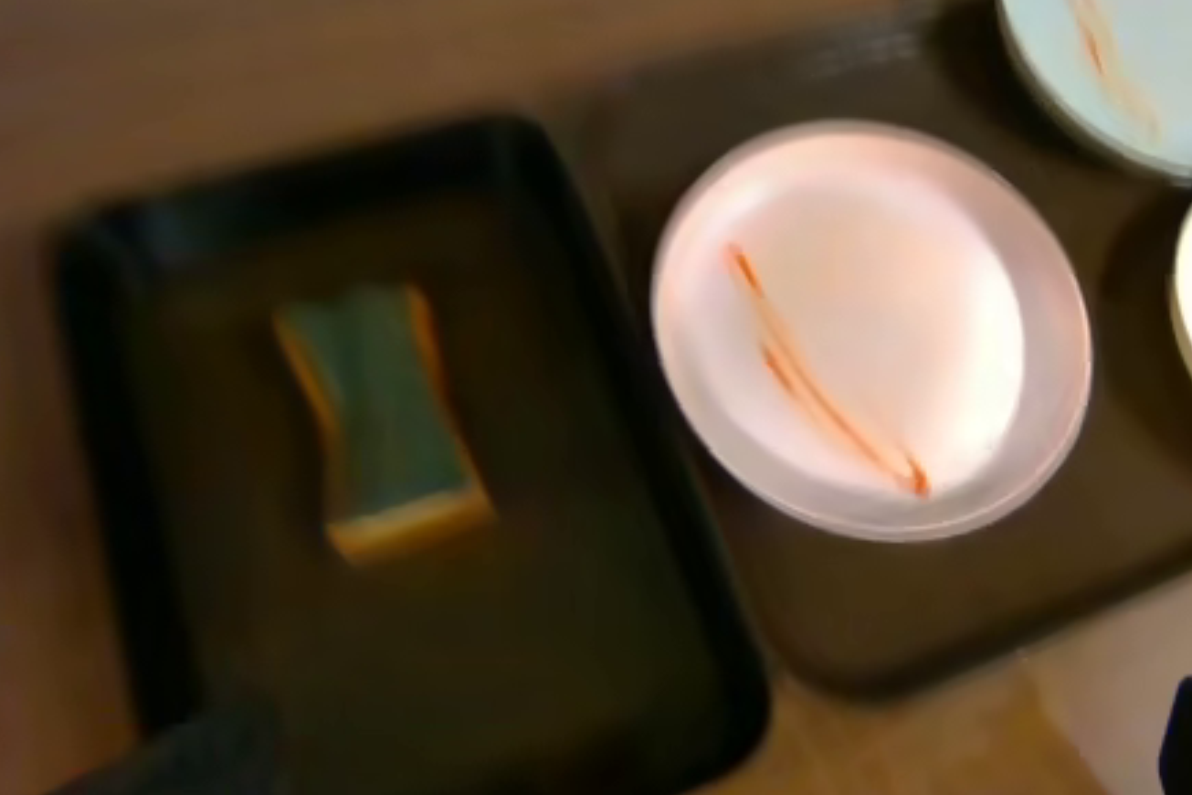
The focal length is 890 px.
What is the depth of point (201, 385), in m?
0.343
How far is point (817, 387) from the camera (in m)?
0.376
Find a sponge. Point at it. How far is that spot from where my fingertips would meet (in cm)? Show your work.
Where the fingertips would meet: pixel (722, 733), depth ≈ 9.5 cm
Sponge: pixel (404, 489), depth ≈ 31.3 cm
Forward = object depth - fingertip depth = 31.3 - 9.5 = 21.8 cm
Right of the fingertips ≈ -11.4 cm
Down from the fingertips ≈ -0.9 cm
Total distance = sqrt(forward^2 + right^2 + down^2) = sqrt(21.8^2 + (-11.4)^2 + (-0.9)^2) = 24.6 cm
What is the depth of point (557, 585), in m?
0.336
